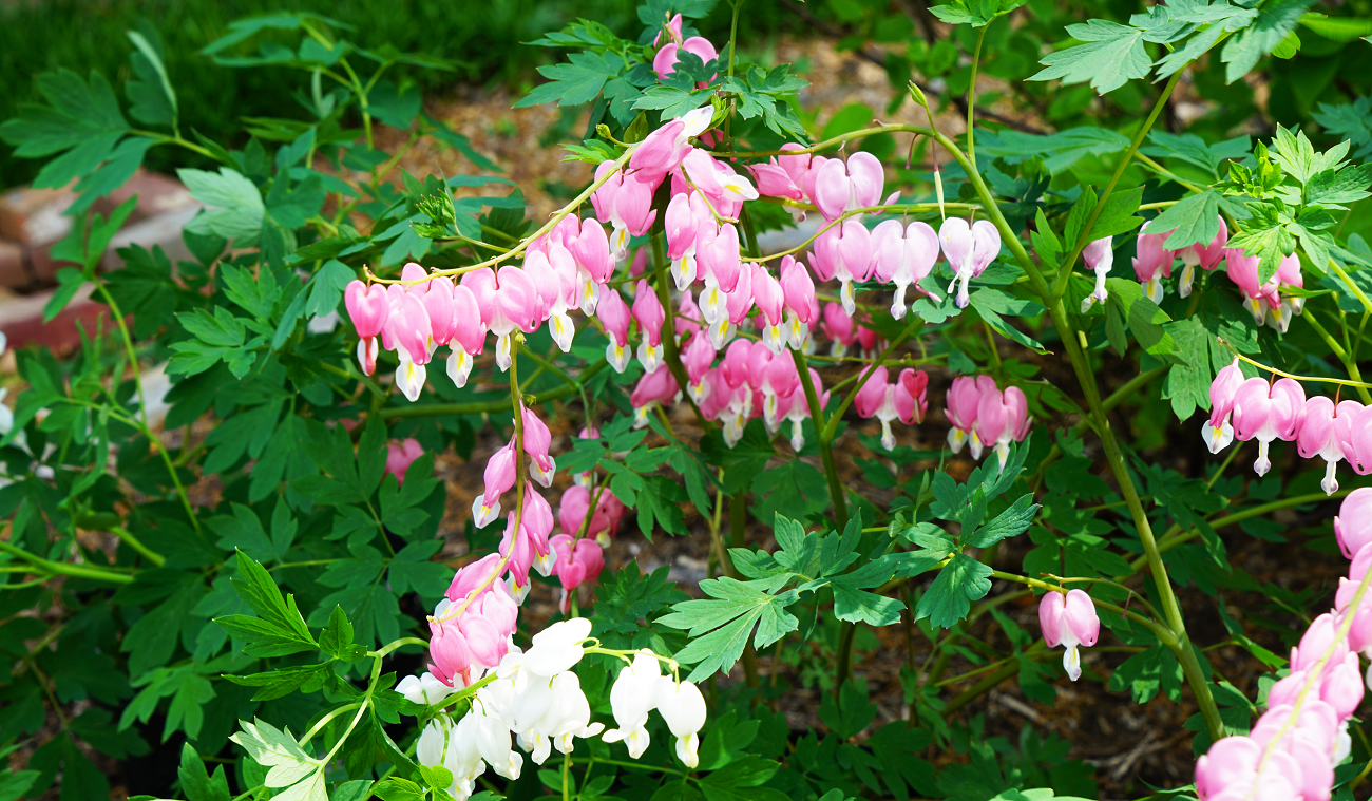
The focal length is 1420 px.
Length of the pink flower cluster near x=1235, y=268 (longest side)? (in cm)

About 7.0cm.

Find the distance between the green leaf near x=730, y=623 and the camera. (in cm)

About 51.2cm.

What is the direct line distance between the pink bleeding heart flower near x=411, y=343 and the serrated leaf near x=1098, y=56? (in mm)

About 266mm.

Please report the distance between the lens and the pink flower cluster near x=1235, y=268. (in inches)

About 22.0in.

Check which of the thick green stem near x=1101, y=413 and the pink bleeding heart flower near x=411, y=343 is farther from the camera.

The thick green stem.

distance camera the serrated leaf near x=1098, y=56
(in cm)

About 50.7cm.

